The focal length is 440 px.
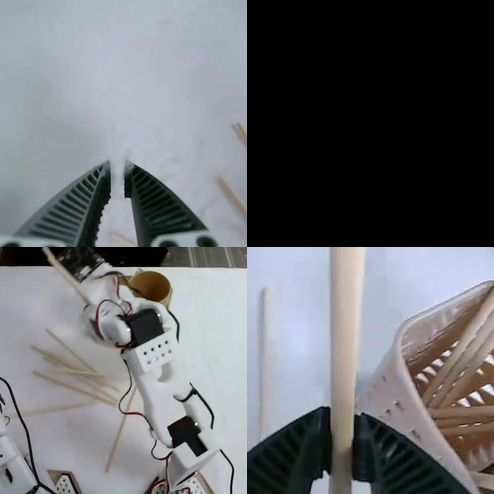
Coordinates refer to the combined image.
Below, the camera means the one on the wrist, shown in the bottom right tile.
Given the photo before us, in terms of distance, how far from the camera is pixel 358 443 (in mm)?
129

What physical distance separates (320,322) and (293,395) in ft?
0.220

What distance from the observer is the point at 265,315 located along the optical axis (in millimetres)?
355

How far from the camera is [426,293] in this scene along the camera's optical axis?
405mm

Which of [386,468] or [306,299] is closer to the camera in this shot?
[386,468]

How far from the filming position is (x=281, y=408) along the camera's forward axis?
1.093 ft

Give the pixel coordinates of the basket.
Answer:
[395,370]

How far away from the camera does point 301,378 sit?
1.133 ft

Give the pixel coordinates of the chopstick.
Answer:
[344, 281]

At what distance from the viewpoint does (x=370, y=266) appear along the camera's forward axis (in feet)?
1.310

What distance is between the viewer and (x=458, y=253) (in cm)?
43.1

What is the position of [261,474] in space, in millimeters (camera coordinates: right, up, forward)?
(-26, -25, 105)

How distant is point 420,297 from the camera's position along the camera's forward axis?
0.402 meters

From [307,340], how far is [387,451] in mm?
249

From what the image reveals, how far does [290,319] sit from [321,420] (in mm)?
241

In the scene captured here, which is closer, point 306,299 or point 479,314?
point 479,314

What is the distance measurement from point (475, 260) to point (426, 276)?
5.8 centimetres

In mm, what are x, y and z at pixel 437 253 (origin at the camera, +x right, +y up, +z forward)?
(64, 112, 425)
